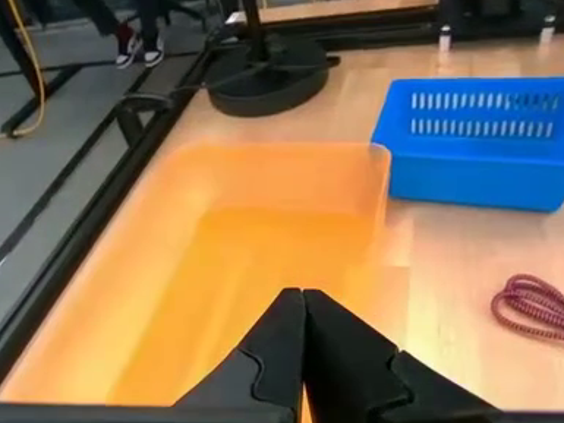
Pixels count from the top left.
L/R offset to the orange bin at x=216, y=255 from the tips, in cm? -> left: 4.0
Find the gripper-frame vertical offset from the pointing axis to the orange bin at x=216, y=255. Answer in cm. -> down: 10.3
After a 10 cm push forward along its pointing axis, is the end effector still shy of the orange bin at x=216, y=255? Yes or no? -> yes
